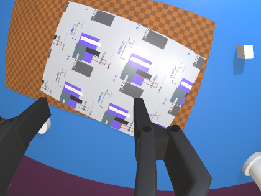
**Sideways move to line up with the sheet of paper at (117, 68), please. I need it in inches.**
0.6 right

**Which vertical way does the arm shift, in its camera's picture, to aim straight at the block?**
up

**How far is the block laterally from where the fingertips are (inches)?**
10.3 right

**How far forward along the gripper's axis does the block sit relative to the gripper's fingertips (inches)?**
4.5

**Along the direction of approach, how far does the sheet of paper lie ahead of the tips (inches)?**
6.1

